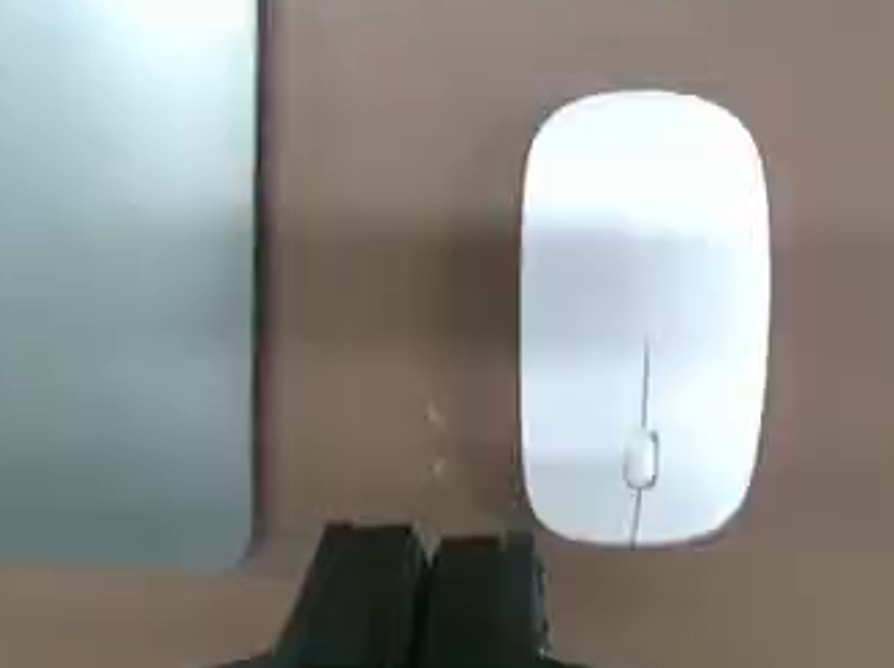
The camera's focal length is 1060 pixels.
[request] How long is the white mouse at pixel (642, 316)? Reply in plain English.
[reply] Based on the photo, the length of the white mouse at pixel (642, 316) is estimated at 11.2cm.
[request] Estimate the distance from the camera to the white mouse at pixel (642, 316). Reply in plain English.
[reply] Along the camera's viewing axis, the white mouse at pixel (642, 316) is 25.1cm out.
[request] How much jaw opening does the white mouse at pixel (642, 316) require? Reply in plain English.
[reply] Measured across, the white mouse at pixel (642, 316) comes to 6.0cm.
